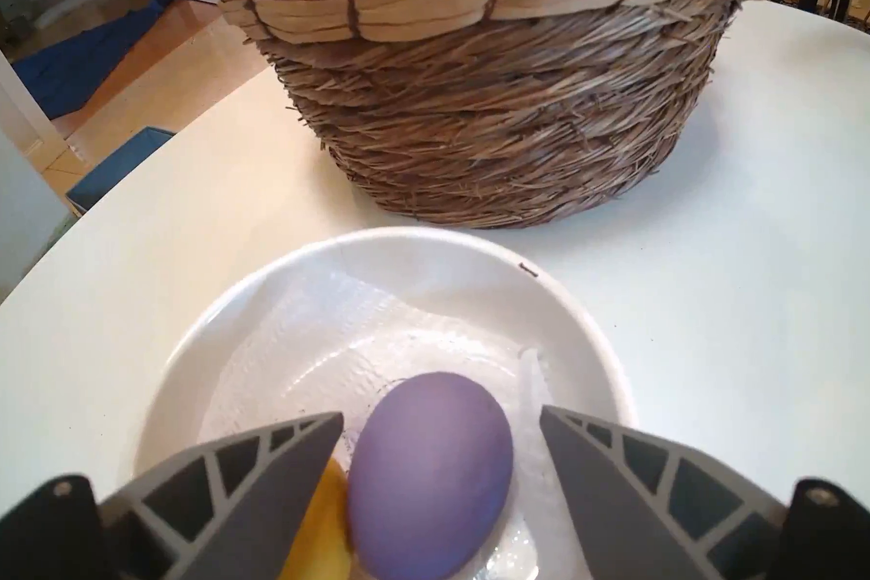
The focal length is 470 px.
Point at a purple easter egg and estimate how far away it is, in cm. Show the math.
Location: (434, 454)
Opposite edges: (352, 462), (505, 500)
Span in the image = √((505 - 352)² + (500 - 462)²) = 158 px
Physical span ≈ 3.9 cm
Depth = focal length × physical span / span in the image = 470 × 3.9 / 158 = 11.6 cm
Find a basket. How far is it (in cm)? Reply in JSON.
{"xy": [494, 75], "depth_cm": 14.8}
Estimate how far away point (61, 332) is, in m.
0.231
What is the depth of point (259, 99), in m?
0.342
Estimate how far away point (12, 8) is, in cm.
338.2
